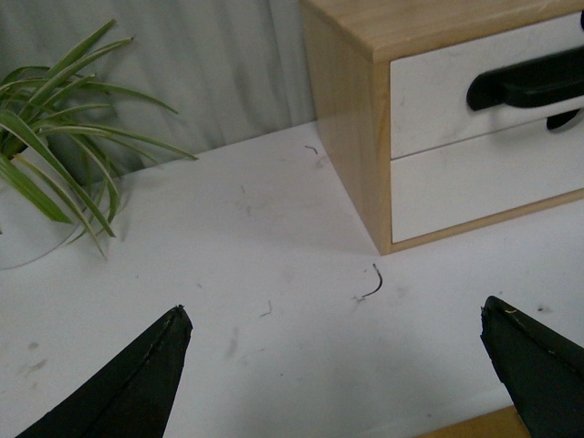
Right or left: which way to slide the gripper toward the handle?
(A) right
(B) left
(A) right
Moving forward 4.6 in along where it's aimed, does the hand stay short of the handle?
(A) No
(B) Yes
(B) Yes
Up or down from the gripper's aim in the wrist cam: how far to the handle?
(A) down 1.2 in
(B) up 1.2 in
(B) up 1.2 in
